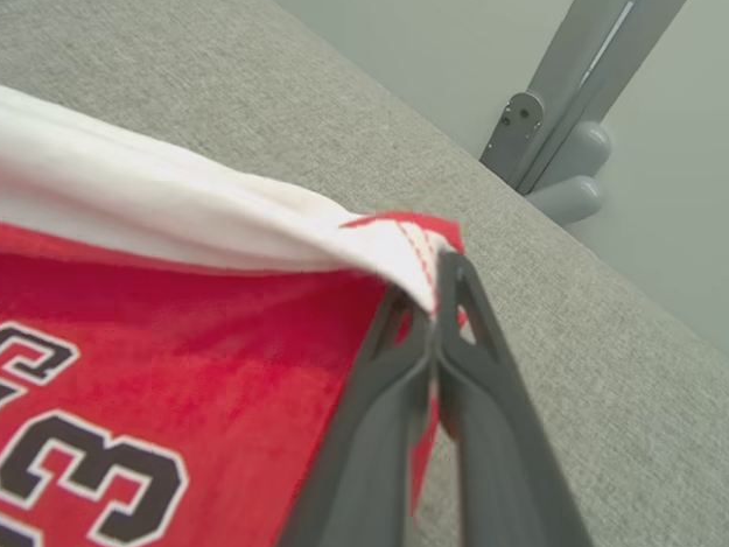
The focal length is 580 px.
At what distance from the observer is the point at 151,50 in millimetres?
227

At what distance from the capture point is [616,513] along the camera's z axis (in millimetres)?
166

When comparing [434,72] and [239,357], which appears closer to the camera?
[239,357]

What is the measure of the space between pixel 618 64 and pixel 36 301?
41.3cm

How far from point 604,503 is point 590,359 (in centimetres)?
5.1

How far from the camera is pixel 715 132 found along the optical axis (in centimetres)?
39.7

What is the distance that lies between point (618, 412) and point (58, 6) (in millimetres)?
256

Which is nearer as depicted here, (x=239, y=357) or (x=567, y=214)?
(x=239, y=357)

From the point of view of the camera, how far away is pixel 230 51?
0.799 ft

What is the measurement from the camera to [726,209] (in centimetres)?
42.2

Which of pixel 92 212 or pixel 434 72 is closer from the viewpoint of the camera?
pixel 92 212

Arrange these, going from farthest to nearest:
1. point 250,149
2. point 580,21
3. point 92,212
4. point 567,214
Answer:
1. point 567,214
2. point 580,21
3. point 250,149
4. point 92,212

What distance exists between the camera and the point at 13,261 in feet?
0.558

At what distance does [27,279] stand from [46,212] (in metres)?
0.023

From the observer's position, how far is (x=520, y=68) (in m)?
0.466

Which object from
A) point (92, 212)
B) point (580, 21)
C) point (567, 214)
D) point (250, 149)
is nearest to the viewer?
point (92, 212)

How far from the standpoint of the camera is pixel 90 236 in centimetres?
15.9

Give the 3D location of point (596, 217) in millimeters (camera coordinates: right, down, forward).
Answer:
(211, -49, 504)

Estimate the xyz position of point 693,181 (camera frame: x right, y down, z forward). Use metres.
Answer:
(0.258, -0.071, 0.427)

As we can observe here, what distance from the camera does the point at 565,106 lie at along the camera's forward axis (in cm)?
46.2

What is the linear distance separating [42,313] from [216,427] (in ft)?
0.198

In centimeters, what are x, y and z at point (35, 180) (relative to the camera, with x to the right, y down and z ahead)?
(-8.3, -2.4, 15.2)

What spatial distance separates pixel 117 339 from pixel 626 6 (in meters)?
0.400
